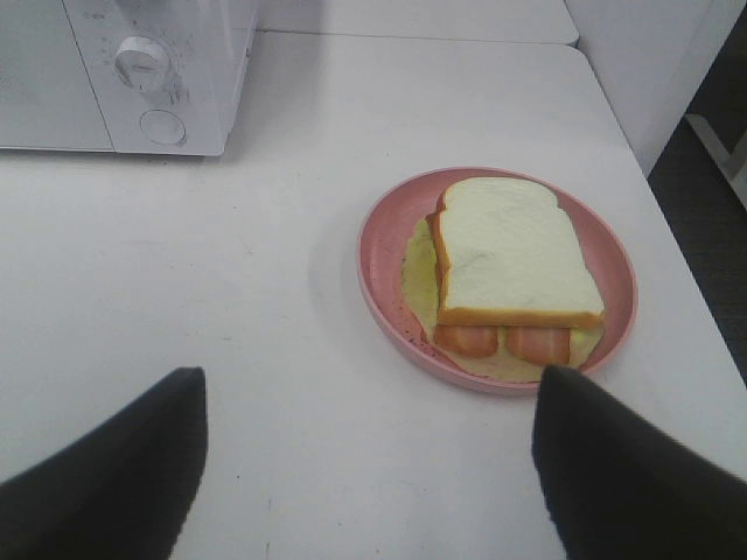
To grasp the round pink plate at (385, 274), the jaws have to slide right.
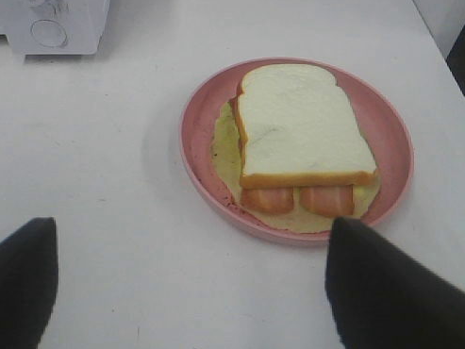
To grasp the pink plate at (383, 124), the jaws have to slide right.
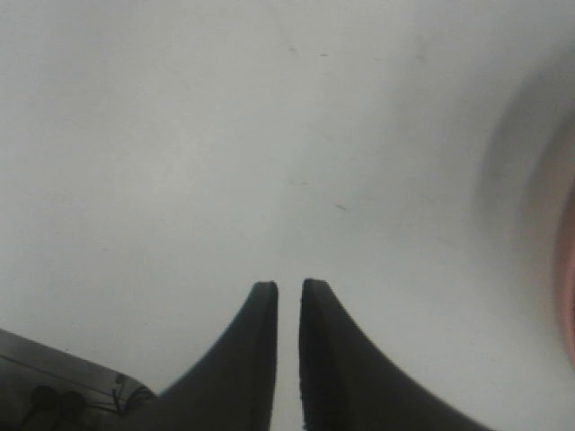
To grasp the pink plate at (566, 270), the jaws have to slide right.
